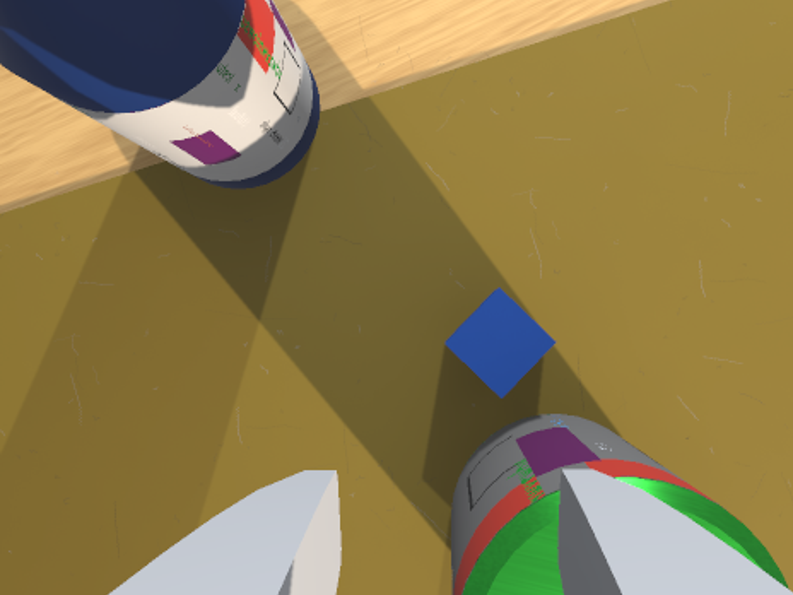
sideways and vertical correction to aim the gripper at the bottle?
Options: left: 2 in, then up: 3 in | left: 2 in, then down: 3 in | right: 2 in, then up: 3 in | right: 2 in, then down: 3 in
left: 2 in, then up: 3 in
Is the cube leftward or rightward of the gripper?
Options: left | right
right
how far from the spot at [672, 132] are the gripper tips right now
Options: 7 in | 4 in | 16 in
7 in
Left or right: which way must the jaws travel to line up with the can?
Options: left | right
right
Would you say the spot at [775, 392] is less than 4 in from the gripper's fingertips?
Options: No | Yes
No
